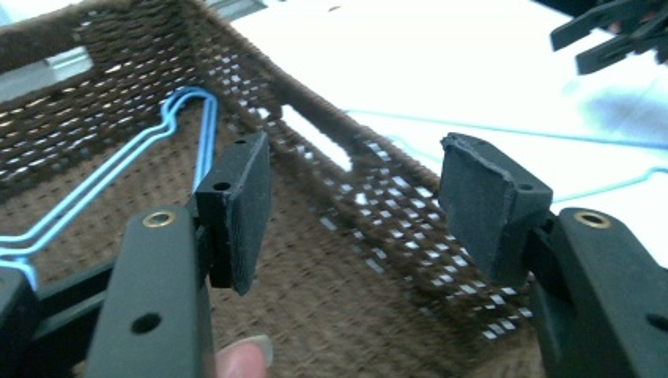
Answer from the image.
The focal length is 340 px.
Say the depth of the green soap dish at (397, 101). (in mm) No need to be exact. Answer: No green soap dish in view, so I can't say.
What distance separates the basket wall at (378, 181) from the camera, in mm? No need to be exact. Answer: about 221 millimetres
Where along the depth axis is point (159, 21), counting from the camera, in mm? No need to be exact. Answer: about 305 millimetres
